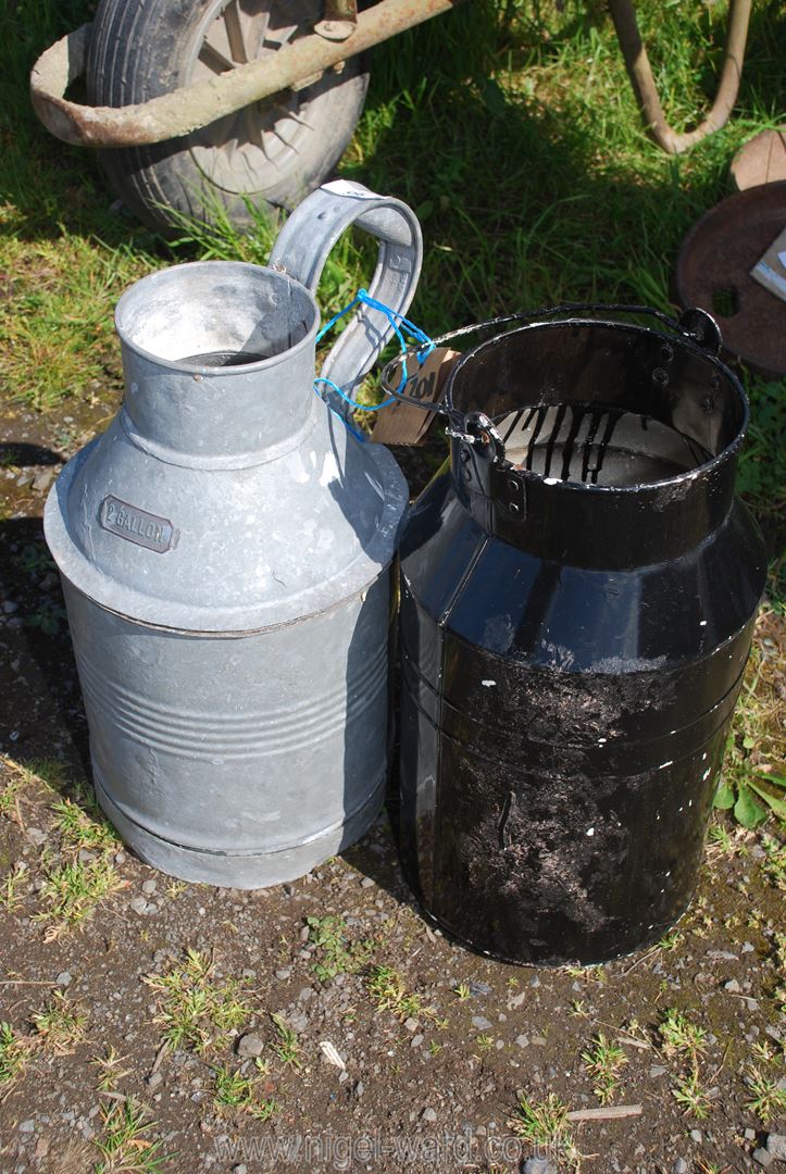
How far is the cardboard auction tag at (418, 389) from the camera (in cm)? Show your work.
Edge pixels: (438, 347), (392, 446)
Real size: about 21.8 cm
Size in the image = sqrt((438 - 392)^2 + (446 - 347)^2) = 109 px
Focal length: about 1230 px
Distance from the camera = focal length * real size / size in the image = 1230 * 21.8 / 109 = 246.0 cm
